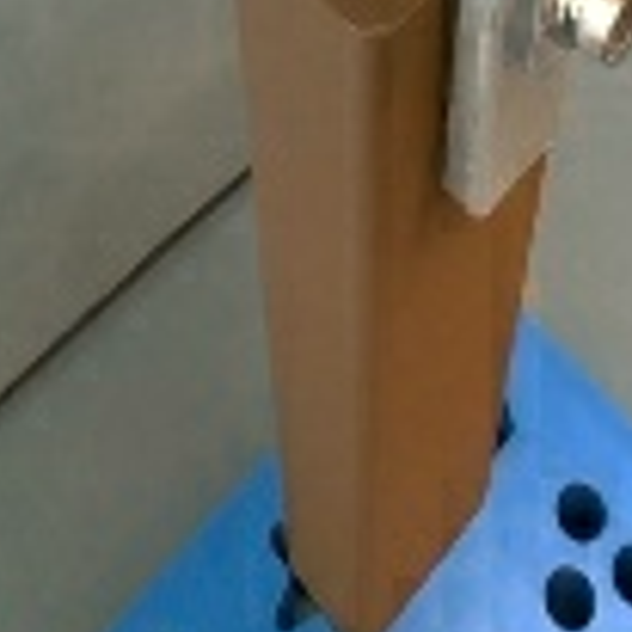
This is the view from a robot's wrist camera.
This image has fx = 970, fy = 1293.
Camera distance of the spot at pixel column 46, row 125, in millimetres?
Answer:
approximately 393 mm
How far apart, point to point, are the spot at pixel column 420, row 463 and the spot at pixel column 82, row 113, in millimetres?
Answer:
approximately 246 mm
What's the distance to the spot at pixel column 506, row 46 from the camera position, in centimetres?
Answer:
approximately 13 cm
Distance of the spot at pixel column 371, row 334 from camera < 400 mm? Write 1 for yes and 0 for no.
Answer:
1
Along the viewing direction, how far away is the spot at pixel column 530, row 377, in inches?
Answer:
approximately 15 in
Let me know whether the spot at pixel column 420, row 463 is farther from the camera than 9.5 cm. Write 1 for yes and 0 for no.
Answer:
1
